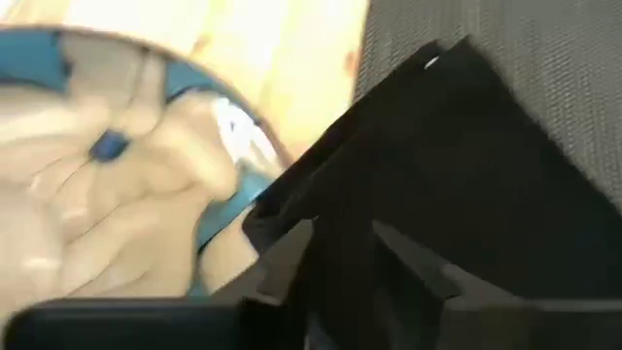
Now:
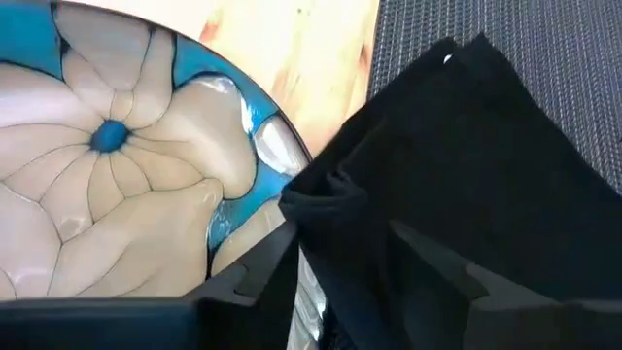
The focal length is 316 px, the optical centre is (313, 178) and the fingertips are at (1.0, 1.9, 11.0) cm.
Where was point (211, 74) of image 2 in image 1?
[199, 88]
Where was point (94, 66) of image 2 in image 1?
[93, 84]
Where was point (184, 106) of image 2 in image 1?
[175, 118]
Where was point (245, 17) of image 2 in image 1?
[234, 31]
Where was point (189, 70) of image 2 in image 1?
[179, 85]
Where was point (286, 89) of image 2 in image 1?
[271, 98]
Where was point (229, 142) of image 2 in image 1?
[216, 151]
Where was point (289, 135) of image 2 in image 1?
[269, 143]
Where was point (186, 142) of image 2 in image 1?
[176, 152]
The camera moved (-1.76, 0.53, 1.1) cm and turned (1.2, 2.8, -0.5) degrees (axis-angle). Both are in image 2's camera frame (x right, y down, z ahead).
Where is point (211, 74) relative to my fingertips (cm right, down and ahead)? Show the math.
In image 1: (199, 88)
Lens distortion: small
Corrected for the turn = (199, 88) rotated by (-1.2, -2.8, 0.5) degrees = (183, 92)
Shift in x = 183 - 211 = -28 px
Pixels from centre = 183 - 313 = -130 px
Depth = (focal length * move right - pixels from centre * move ahead) / shift = (316 * (-1.76) - (-130) * 1.1) / (-28) = (-556.16 - (-143)) / (-28) = -413.16 / (-28) = 14.8 cm
Right of the camera = (x - centre x) * depth / focal length = (211 - 313) * 14.8 / 316 = -4.8 cm
Down from the camera = (y - centre y) * depth / focal length = (74 - 178) * 14.8 / 316 = -4.9 cm
From the fingertips = (right, down, depth) - fingertips = (-4.8, -4.9, 14.8) - (1.0, 1.9, 11.0) = (-5.8, -6.8, 3.8) cm
Between the fingers? no
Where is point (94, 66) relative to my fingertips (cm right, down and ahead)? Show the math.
In image 1: (93, 84)
Lens distortion: small
Corrected for the turn = (93, 84) rotated by (-1.2, -2.8, 0.5) degrees = (72, 86)
Shift in x = 72 - 94 = -22 px
Pixels from centre = 72 - 313 = -241 px
Depth = (focal length * move right - pixels from centre * move ahead) / shift = (316 * (-1.76) - (-241) * 1.1) / (-22) = (-556.16 - (-265.1)) / (-22) = -291.06 / (-22) = 13.2 cm
Right of the camera ≈ -9.3 cm
Down from the camera ≈ -4.7 cm
From the fingertips = (right, down, depth) - fingertips = (-9.3, -4.7, 13.2) - (1.0, 1.9, 11.0) = (-10.3, -6.6, 2.2) cm
Between the fingers? no
